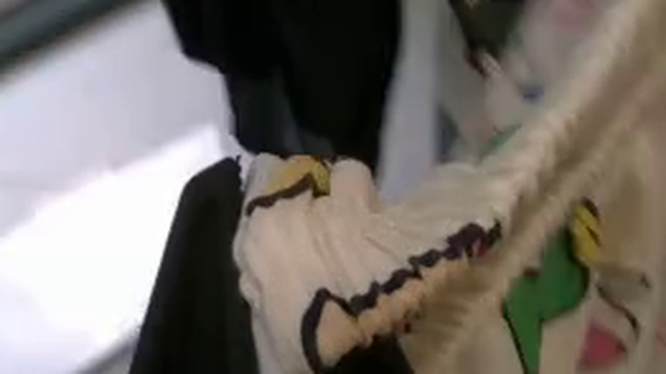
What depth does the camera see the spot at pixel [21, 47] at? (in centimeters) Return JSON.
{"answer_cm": 135.4}
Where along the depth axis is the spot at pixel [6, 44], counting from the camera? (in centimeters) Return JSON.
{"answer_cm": 133.8}
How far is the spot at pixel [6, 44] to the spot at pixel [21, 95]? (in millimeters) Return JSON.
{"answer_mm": 92}
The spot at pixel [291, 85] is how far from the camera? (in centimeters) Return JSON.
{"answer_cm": 77.1}
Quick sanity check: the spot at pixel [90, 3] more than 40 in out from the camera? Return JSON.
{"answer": true}
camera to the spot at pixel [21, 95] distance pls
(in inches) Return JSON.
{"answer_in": 52.6}
